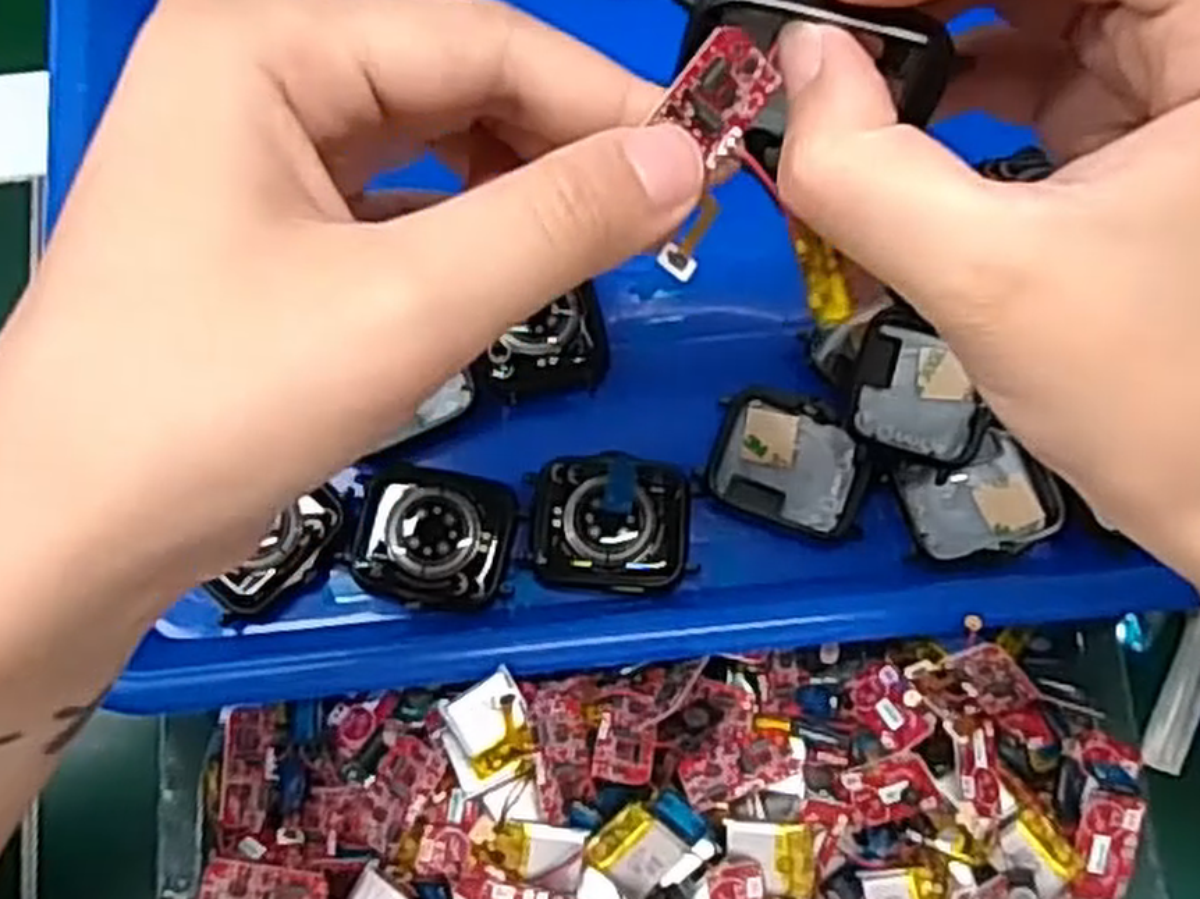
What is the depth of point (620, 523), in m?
0.297
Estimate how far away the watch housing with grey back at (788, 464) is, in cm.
30.9
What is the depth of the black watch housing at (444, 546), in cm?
29.9
